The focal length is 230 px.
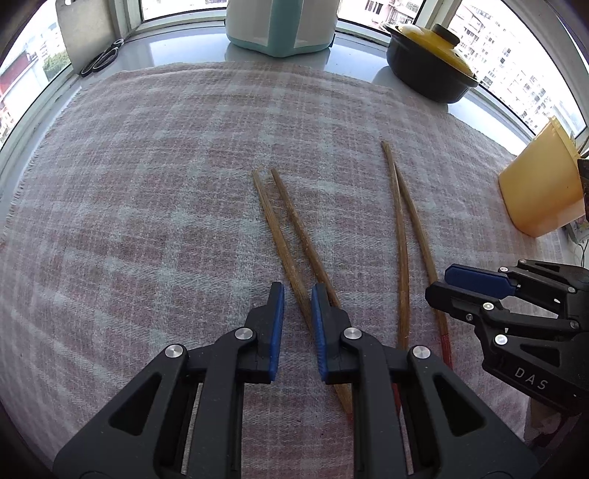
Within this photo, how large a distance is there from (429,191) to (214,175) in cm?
18.3

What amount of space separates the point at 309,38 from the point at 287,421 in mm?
392

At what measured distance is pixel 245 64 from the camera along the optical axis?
22.0cm

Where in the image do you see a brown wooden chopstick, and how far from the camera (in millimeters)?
[283,254], 137 millimeters

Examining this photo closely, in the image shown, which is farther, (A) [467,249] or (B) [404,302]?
(A) [467,249]

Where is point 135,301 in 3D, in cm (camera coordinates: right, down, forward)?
(-10.1, 4.3, 11.2)

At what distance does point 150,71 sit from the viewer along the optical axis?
7.96 inches

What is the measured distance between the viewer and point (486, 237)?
176 millimetres

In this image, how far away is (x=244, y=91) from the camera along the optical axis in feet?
0.637

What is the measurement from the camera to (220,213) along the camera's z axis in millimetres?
143

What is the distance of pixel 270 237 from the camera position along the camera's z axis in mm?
142

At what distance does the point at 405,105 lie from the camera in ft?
0.768

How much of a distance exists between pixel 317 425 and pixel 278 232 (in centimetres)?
12.6

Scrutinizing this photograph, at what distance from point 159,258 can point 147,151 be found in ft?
0.321

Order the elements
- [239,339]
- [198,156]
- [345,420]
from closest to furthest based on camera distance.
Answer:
1. [239,339]
2. [345,420]
3. [198,156]

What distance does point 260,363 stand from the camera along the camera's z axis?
0.224ft

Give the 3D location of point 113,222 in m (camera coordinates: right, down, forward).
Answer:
(-0.134, -0.007, 0.127)

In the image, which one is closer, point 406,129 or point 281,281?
point 281,281
